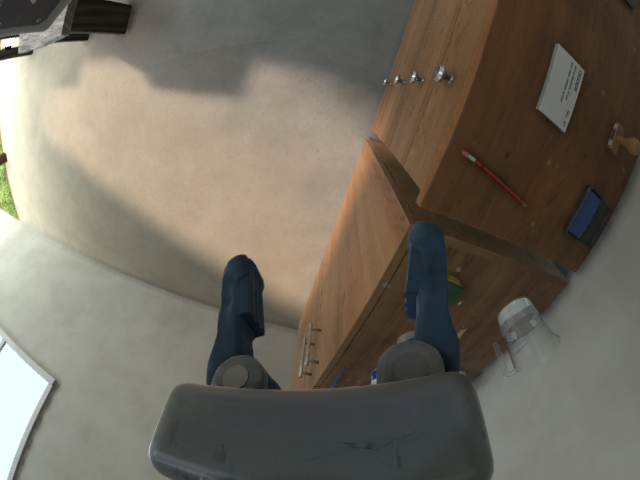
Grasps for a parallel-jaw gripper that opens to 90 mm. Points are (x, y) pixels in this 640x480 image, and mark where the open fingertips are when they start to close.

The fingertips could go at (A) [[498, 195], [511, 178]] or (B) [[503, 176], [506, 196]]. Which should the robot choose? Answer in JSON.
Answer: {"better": "A", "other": "slips"}

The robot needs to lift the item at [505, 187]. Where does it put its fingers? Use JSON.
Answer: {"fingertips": [[498, 195], [510, 177]]}

